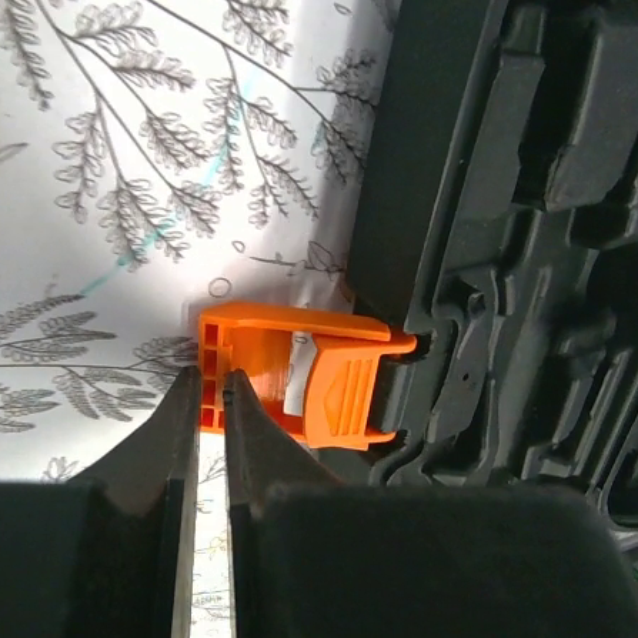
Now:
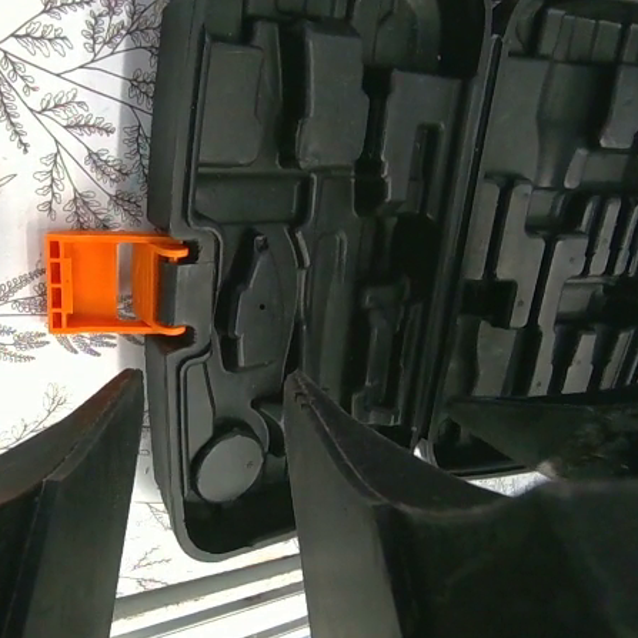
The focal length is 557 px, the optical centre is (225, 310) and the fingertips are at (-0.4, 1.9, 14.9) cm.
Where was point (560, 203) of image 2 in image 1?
out of view
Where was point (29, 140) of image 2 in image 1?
[52, 87]
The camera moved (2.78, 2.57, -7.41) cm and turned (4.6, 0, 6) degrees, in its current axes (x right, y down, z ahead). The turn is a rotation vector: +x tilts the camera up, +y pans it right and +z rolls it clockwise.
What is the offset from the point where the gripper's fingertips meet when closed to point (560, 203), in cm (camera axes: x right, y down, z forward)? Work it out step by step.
Match in image 1: out of view, so can't triangulate
Depth: about 29.8 cm
Right of the camera: about 18.2 cm
Down from the camera: about -5.8 cm
From the fingertips = (right, down, depth) - fingertips = (18.2, -5.8, 29.8) - (-0.4, 1.9, 14.9) = (18.6, -7.7, 14.9) cm
Between the fingers? no
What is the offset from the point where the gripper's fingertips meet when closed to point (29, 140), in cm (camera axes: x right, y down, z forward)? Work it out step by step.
Match in image 1: (52, 87)
Lens distortion: small
Without the rotation = (52, 87) rotated by (-4.6, 0, -6) degrees = (37, 156)
Parallax in y = 156 - 140 = 16 px
Pixels from centre = 156 - 310 = -154 px
Depth = (focal length * move down - pixels from centre * move ahead) / parallax = (557 * 2.57 - (-154) * (-7.41)) / 16 = (1431.49 - 1141.14) / 16 = 290.35 / 16 = 18.1 cm
Right of the camera = (x - centre x) * depth / focal length = (29 - 225) * 18.1 / 557 = -6.4 cm
Down from the camera = (y - centre y) * depth / focal length = (140 - 310) * 18.1 / 557 = -5.5 cm
From the fingertips = (right, down, depth) - fingertips = (-6.4, -5.5, 18.1) - (-0.4, 1.9, 14.9) = (-6.0, -7.4, 3.2) cm
Between the fingers? no
